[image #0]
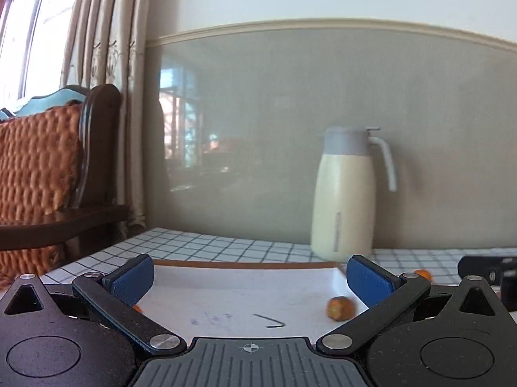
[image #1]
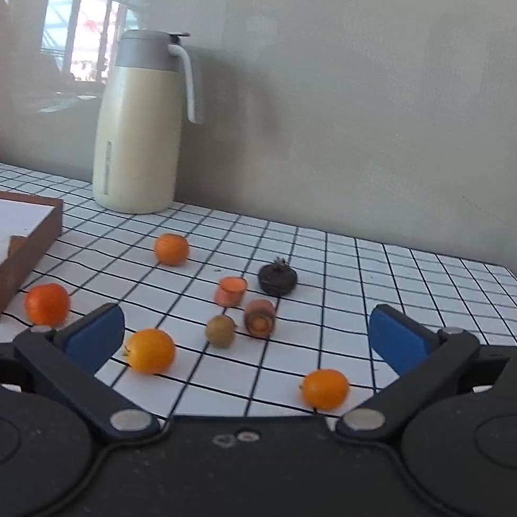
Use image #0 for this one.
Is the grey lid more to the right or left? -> right
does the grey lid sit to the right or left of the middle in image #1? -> left
